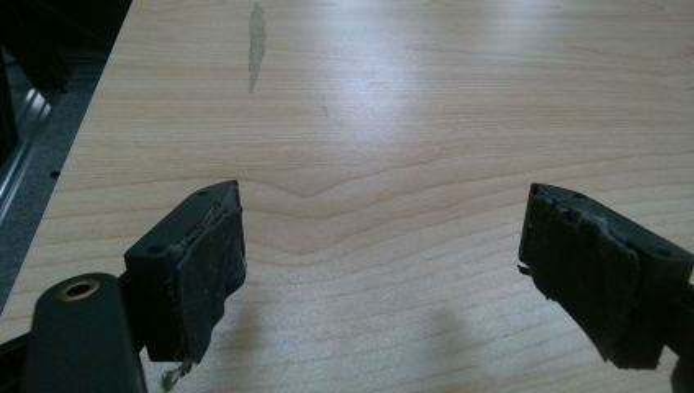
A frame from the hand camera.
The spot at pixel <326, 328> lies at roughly 10.9 cm from the camera.
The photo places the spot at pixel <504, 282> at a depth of 12.4 cm.
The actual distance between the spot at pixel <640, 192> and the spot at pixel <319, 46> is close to 17.6 cm.
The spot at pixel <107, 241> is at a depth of 11.9 cm.
